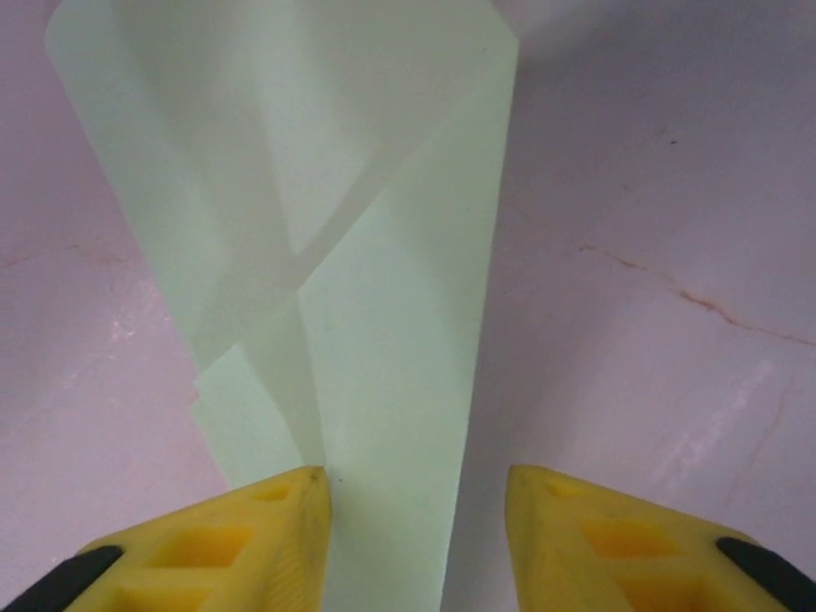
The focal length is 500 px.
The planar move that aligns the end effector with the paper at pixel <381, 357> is 8 mm left and 11 mm up.
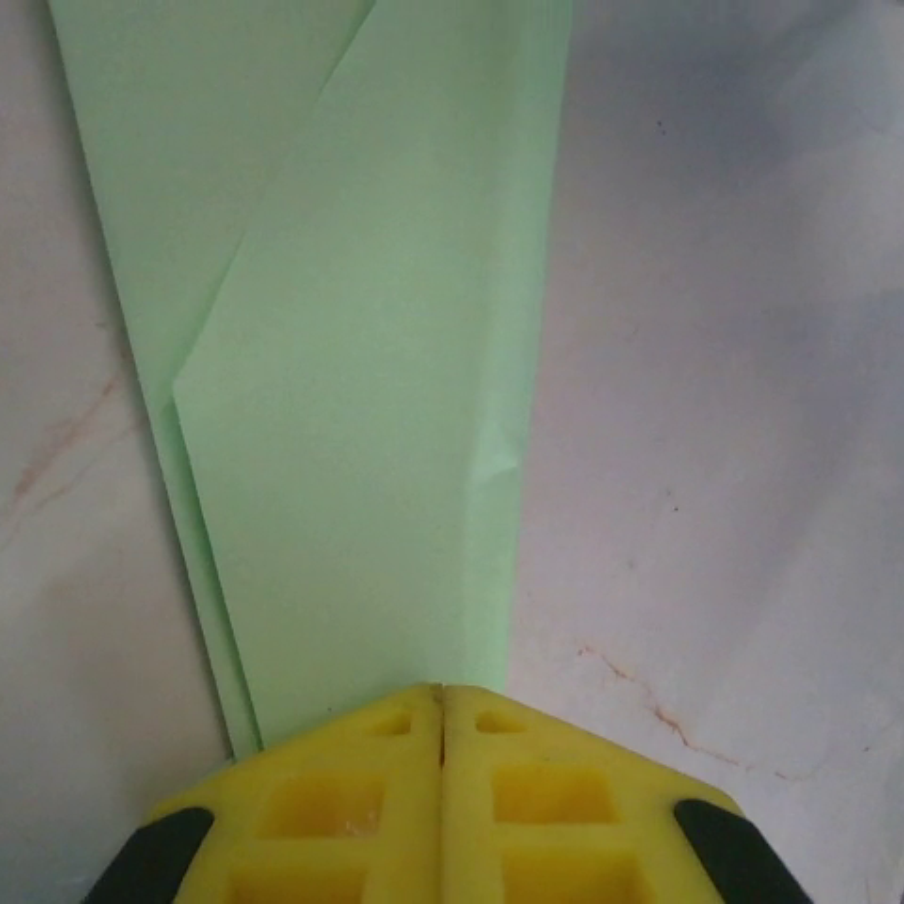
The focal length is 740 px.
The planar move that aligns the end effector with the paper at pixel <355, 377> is 10 mm left and 42 mm up.
